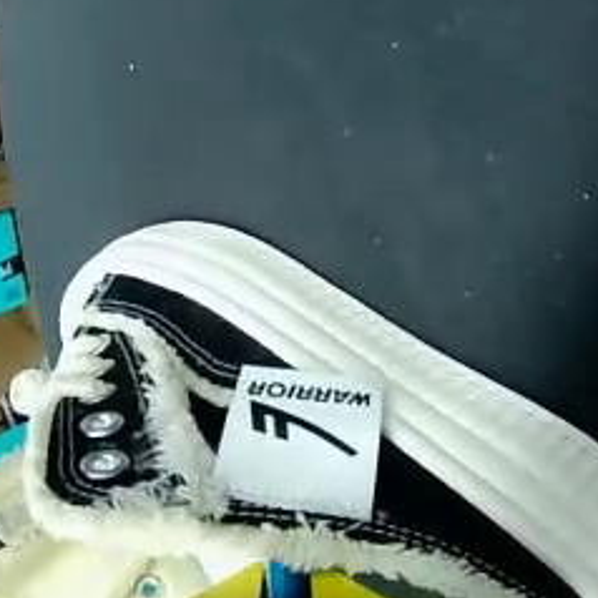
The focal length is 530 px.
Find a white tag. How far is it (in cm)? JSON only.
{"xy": [302, 435], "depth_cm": 10.6}
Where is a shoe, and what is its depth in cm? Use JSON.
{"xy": [508, 523], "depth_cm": 8.9}
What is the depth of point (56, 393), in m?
0.132
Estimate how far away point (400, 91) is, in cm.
11.3
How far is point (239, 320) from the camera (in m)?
0.146
